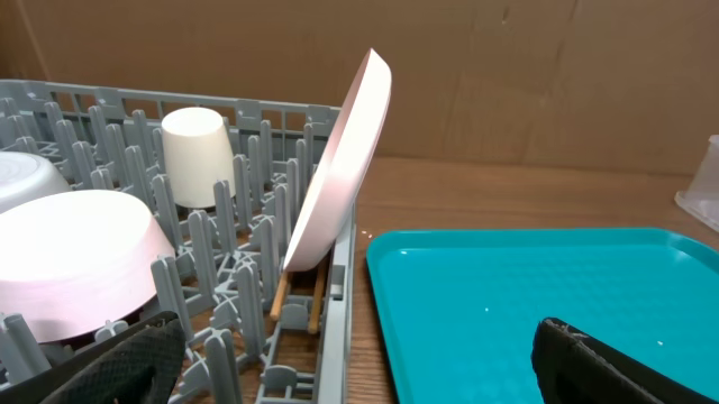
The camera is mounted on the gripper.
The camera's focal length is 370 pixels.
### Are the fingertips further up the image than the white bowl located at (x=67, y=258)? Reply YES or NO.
NO

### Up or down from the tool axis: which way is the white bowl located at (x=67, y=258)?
Down

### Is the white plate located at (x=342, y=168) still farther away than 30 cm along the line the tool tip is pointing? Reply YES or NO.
NO

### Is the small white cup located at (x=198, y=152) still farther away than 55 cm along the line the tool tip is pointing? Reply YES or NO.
NO

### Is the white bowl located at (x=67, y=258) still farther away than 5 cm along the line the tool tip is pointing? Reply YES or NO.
YES

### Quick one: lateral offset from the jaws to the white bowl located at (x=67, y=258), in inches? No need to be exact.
Left 7 in

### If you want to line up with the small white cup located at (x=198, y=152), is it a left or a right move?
Left

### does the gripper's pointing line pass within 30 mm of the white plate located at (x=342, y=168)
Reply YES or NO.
YES

